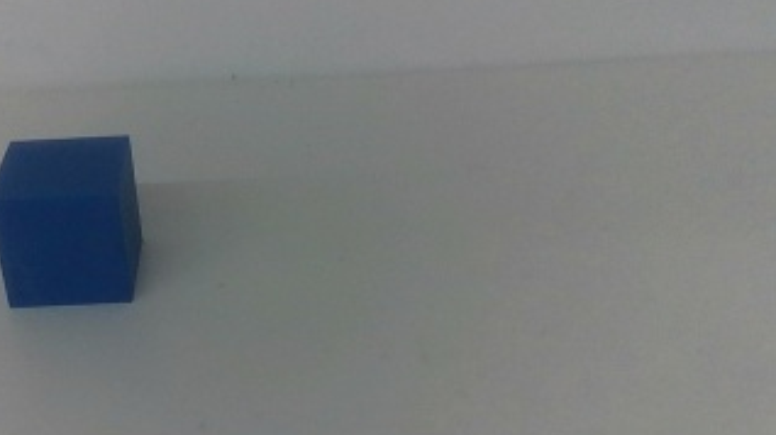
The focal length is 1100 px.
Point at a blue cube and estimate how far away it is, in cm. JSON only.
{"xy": [62, 194], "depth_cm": 40.5}
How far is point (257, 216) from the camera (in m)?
0.492
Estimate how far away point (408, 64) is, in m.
0.611
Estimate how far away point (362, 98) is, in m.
0.590
